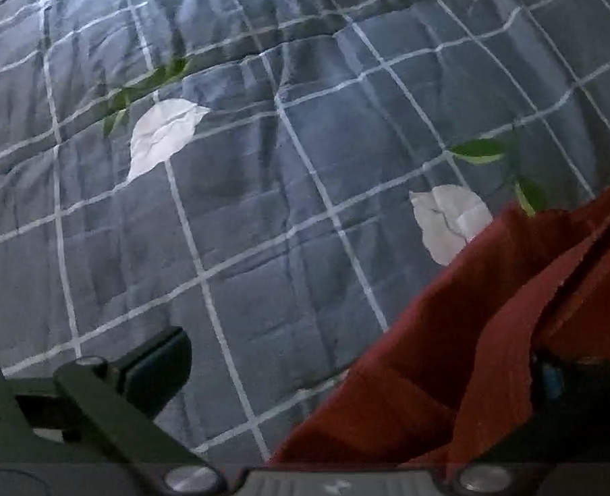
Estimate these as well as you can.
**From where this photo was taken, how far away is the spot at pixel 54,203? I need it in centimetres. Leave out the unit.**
24

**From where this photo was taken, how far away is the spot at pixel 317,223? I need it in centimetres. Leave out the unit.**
23

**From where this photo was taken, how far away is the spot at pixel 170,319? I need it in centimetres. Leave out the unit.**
22

